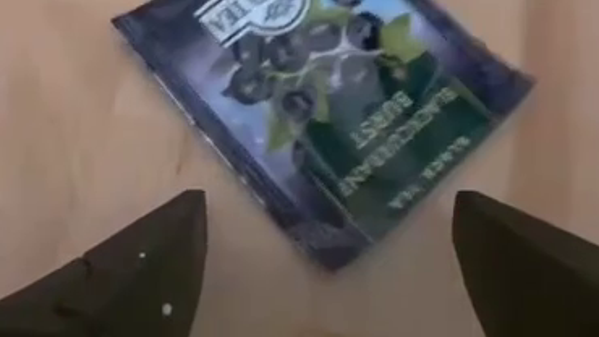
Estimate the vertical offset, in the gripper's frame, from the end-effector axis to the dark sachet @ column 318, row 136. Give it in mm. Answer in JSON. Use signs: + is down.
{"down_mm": -12}
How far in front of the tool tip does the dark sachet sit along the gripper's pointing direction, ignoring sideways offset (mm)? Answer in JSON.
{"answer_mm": 12}
